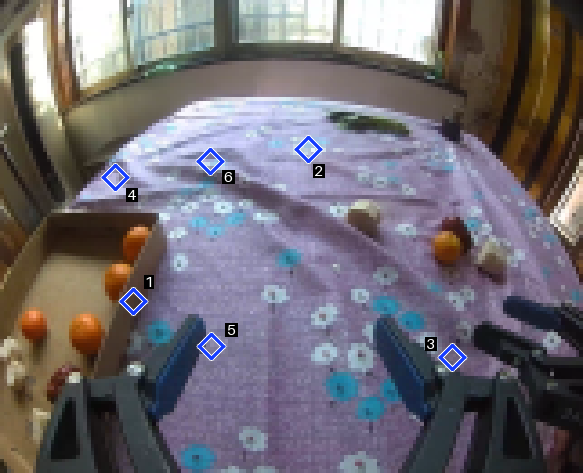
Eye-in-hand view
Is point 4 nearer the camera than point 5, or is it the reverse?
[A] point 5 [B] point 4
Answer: A
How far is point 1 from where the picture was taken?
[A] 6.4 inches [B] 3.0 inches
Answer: A
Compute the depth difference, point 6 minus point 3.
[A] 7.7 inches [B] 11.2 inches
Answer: A
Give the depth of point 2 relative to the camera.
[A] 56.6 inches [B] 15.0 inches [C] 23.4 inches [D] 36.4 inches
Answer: B
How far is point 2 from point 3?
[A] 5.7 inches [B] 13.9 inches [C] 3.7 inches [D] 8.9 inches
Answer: B
